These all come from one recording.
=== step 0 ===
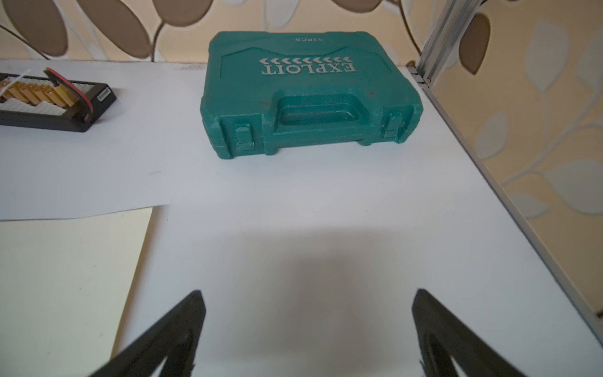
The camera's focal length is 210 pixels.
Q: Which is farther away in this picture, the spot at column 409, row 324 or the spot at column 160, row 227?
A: spot at column 160, row 227
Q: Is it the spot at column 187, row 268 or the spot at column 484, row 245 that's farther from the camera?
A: spot at column 484, row 245
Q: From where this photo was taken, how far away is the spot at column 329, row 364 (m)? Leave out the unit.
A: 0.143
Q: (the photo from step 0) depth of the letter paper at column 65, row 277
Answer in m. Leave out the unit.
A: 0.159
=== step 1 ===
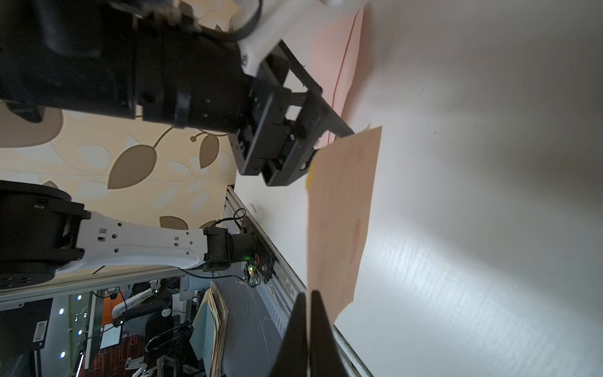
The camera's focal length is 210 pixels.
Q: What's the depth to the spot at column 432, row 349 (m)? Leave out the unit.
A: 0.200
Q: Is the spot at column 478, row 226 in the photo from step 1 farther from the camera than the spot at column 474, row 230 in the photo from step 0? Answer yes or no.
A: no
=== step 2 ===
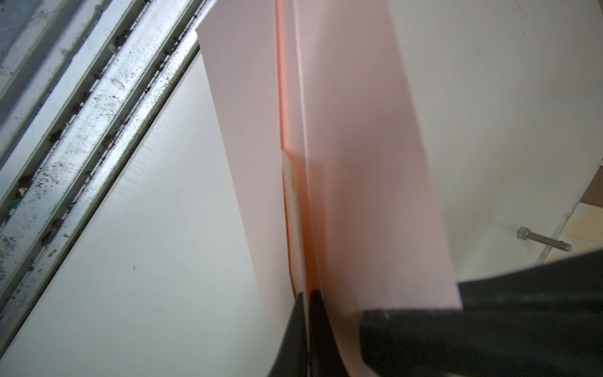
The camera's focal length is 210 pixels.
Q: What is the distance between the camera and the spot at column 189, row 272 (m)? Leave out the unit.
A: 0.223
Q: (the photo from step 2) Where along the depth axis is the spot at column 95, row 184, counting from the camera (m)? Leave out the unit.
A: 0.182
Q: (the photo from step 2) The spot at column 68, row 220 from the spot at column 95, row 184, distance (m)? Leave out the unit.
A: 0.036
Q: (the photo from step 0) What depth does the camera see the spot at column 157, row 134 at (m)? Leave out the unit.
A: 0.252
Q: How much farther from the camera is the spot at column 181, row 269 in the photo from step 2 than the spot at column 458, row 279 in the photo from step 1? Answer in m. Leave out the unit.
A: 0.034
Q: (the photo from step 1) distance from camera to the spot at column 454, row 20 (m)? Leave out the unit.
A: 0.196
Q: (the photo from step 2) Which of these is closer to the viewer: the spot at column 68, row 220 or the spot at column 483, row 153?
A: spot at column 68, row 220
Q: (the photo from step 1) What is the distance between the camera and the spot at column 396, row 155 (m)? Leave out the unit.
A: 0.235
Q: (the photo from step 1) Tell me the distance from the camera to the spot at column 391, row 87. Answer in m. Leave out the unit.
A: 0.243
